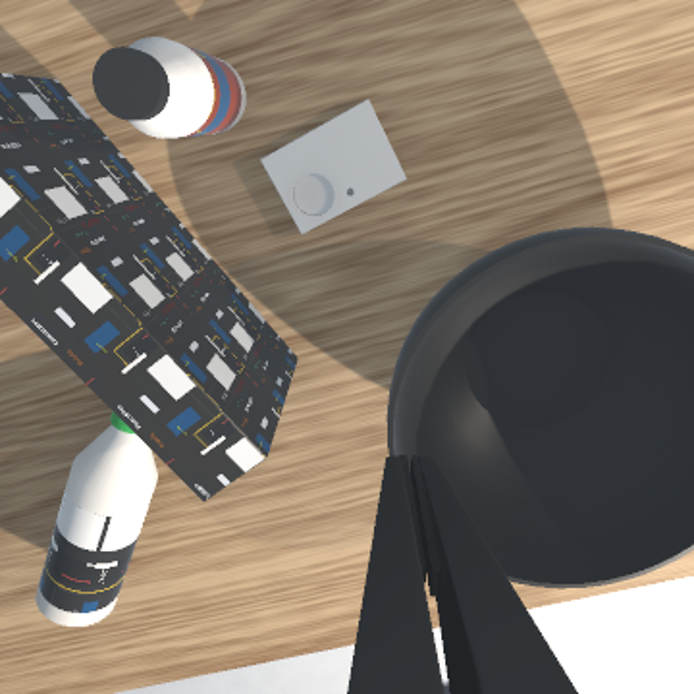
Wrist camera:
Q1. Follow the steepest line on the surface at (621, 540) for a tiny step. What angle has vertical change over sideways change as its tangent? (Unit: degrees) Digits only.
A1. 82

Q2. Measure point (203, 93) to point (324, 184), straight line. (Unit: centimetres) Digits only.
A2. 12

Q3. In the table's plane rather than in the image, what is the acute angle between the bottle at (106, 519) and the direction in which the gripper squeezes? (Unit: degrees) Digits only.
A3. 68

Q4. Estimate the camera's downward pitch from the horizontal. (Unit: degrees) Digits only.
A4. 70

